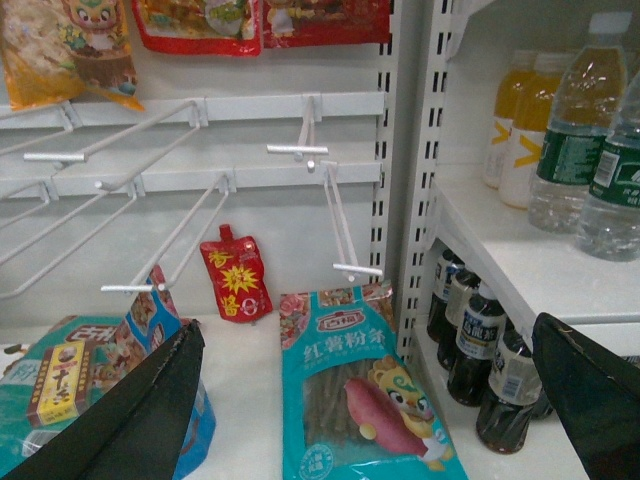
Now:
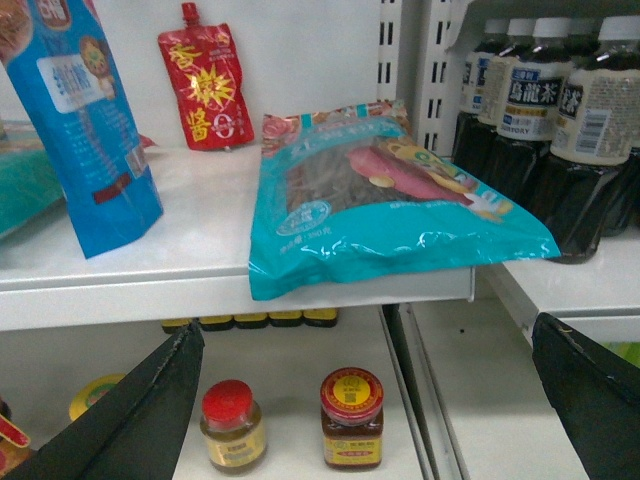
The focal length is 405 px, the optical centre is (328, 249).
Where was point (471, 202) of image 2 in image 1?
[426, 450]
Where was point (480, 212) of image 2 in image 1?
[430, 462]
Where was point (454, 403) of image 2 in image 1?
out of view
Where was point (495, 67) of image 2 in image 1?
[455, 289]
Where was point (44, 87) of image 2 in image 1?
hidden
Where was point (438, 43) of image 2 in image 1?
[417, 240]
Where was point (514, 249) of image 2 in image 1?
out of view
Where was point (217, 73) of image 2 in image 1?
[245, 268]
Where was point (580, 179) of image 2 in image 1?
[506, 410]
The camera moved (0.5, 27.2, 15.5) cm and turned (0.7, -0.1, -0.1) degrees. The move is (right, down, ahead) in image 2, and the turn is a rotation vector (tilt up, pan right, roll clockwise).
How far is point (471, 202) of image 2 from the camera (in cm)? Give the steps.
Match in image 1: (426, 450)
Lens distortion: small
Without the rotation = (426, 450) rotated by (-0.7, 0.1, 0.1) degrees = (427, 456)
Parallax in y = 456 − 202 = 254 px
Pixels from centre = 456 − 249 = 207 px
Depth = (focal length × move down − pixels from centre × move ahead) ÷ parallax = (405 × 27.2 − 207 × 15.5) ÷ 254 = (11016 − 3208.5) ÷ 254 = 7807.5 ÷ 254 = 30.7 cm
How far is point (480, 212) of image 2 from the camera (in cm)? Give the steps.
Match in image 1: (430, 462)
Lens distortion: small
Without the rotation = (430, 462) rotated by (-0.7, 0.1, 0.1) degrees = (431, 469)
Parallax in y = 469 − 212 = 257 px
Pixels from centre = 469 − 249 = 220 px
Depth = (focal length × move down − pixels from centre × move ahead) ÷ parallax = (405 × 27.2 − 220 × 15.5) ÷ 257 = (11016 − 3410) ÷ 257 = 7606 ÷ 257 = 29.6 cm
